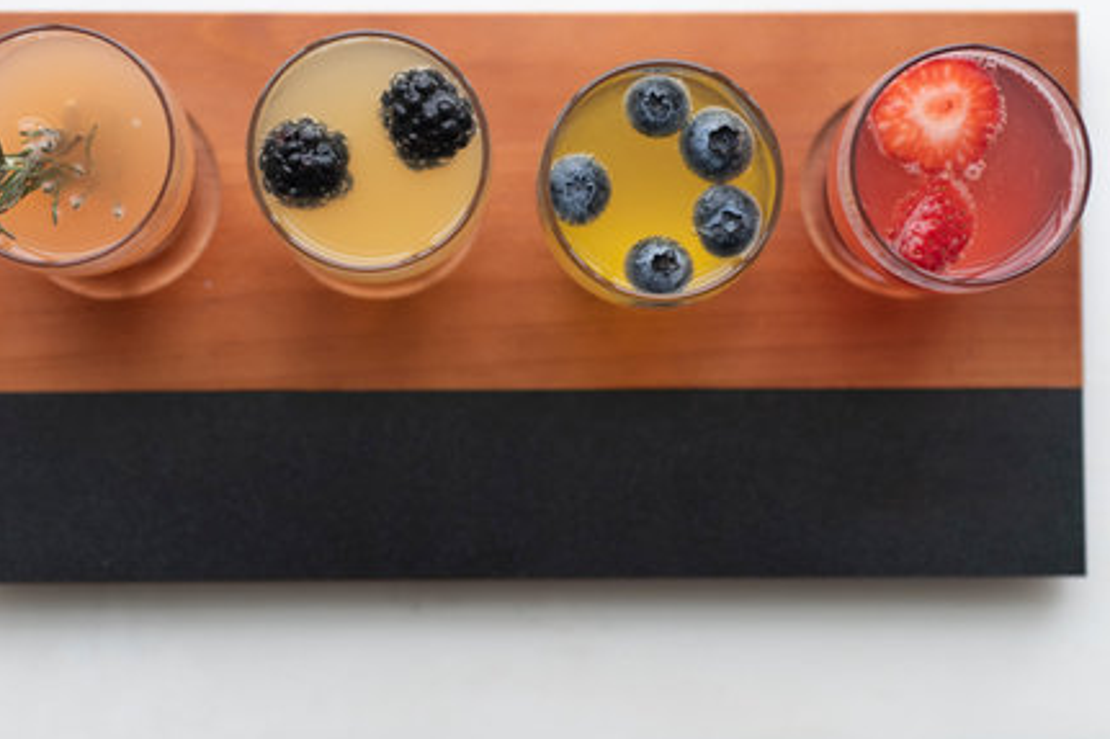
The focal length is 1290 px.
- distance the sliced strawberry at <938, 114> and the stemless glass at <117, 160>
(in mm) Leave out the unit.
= 212
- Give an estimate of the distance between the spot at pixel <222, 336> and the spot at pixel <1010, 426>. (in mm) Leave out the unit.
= 225
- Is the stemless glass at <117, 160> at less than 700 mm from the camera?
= Yes.
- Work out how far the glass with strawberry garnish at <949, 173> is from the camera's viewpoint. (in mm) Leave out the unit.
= 336
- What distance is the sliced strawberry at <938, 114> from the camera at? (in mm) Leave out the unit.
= 334
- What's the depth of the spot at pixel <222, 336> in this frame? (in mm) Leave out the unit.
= 364
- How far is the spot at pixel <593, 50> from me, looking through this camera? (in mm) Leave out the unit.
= 363
